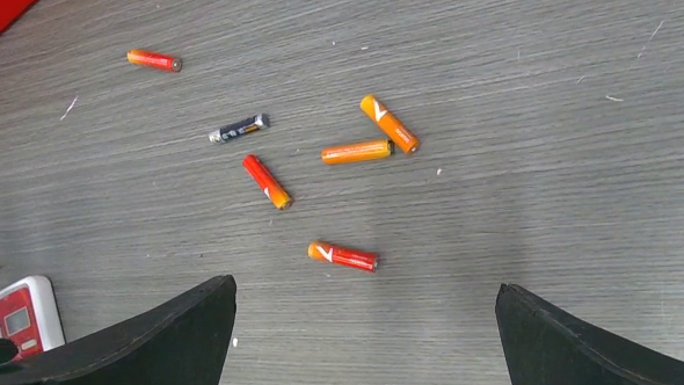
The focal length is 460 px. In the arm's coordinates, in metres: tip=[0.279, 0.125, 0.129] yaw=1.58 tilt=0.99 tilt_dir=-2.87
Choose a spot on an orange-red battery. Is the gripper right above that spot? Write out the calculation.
Orange-red battery: at (274, 191)
Where the gripper would land: (442, 280)
Offset right in the image: about -0.104 m
Offset up in the image: about 0.054 m
Image right, in the arm's axes = (cos(yaw), sin(yaw)) = (cos(1.58), sin(1.58)) = (-0.009, 1.000)
Image up, in the arm's axes = (-sin(yaw), cos(yaw)) = (-1.000, -0.009)
Move = offset right * image right + offset up * image up = -0.104 * (-0.009, 1.000) + 0.054 * (-1.000, -0.009) = (-0.053, -0.104) m
New position = tip + move = (0.279, 0.125) + (-0.053, -0.104) = (0.226, 0.021) m
Distance to move = sqrt((-0.053)^2 + (-0.104)^2) = 0.117 m
Lined up (within 0.02 m)? 0.117 >= 0.02, so no
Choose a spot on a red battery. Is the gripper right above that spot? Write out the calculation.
Red battery: at (137, 56)
Where the gripper would land: (442, 280)
Offset right in the image: about -0.218 m
Offset up in the image: about 0.158 m
Image right, in the arm's axes = (cos(yaw), sin(yaw)) = (cos(1.58), sin(1.58)) = (-0.009, 1.000)
Image up, in the arm's axes = (-sin(yaw), cos(yaw)) = (-1.000, -0.009)
Move = offset right * image right + offset up * image up = -0.218 * (-0.009, 1.000) + 0.158 * (-1.000, -0.009) = (-0.156, -0.219) m
New position = tip + move = (0.279, 0.125) + (-0.156, -0.219) = (0.123, -0.094) m
Distance to move = sqrt((-0.156)^2 + (-0.219)^2) = 0.269 m
Lined up (within 0.02 m)? 0.269 >= 0.02, so no
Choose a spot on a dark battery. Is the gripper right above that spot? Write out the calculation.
Dark battery: at (259, 122)
Where the gripper would land: (442, 280)
Offset right in the image: about -0.115 m
Offset up in the image: about 0.099 m
Image right, in the arm's axes = (cos(yaw), sin(yaw)) = (cos(1.58), sin(1.58)) = (-0.009, 1.000)
Image up, in the arm's axes = (-sin(yaw), cos(yaw)) = (-1.000, -0.009)
Move = offset right * image right + offset up * image up = -0.115 * (-0.009, 1.000) + 0.099 * (-1.000, -0.009) = (-0.098, -0.116) m
New position = tip + move = (0.279, 0.125) + (-0.098, -0.116) = (0.181, 0.009) m
Distance to move = sqrt((-0.098)^2 + (-0.116)^2) = 0.152 m
Lined up (within 0.02 m)? 0.152 >= 0.02, so no
